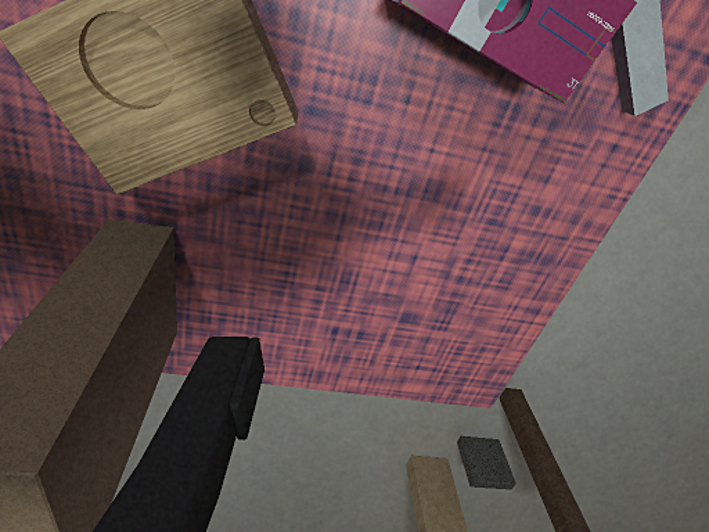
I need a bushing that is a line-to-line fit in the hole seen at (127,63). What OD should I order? 42 mm
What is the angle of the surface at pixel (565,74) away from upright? 90 deg
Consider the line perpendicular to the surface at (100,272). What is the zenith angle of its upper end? 90 deg
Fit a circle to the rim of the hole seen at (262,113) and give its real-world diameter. 13 mm
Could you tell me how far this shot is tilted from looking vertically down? 35 deg
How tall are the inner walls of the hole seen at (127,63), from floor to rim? 6 mm
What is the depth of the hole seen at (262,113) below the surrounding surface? 5 mm
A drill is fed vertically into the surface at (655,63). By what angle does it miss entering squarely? 0 deg
